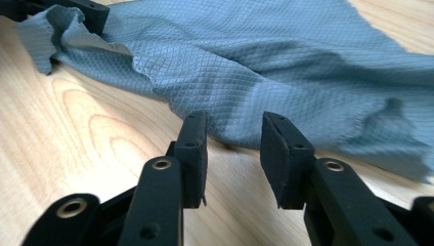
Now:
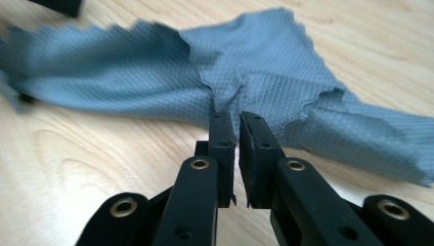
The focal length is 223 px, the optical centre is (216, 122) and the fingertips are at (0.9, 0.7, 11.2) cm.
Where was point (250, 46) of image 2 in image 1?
[277, 2]
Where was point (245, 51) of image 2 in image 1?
[270, 4]
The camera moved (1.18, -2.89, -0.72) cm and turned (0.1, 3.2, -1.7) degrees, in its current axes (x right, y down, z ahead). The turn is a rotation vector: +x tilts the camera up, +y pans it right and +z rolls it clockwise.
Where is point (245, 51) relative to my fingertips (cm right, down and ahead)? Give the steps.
Same point in image 1: (270, 4)
Lens distortion: small
Without the rotation = (270, 4) rotated by (-0.1, -3.2, 1.7) degrees = (260, 7)
Shift in y = 7 - 51 = -44 px
Pixels from centre = 7 - 122 = -115 px
Depth = (focal length · move down - pixels from centre · move ahead) / shift = (223 · (-2.89) - (-115) · (-0.72)) / (-44) = (-644.47 - 82.8) / (-44) = -727.27 / (-44) = 16.5 cm
Right of the camera = (x - centre x) · depth / focal length = (245 - 216) · 16.5 / 223 = 2.1 cm
Down from the camera = (y - centre y) · depth / focal length = (51 - 122) · 16.5 / 223 = -5.3 cm
From the fingertips = (right, down, depth) - fingertips = (2.1, -5.3, 16.5) - (0.9, 0.7, 11.2) = (1.2, -6.0, 5.3) cm
Between the fingers? no
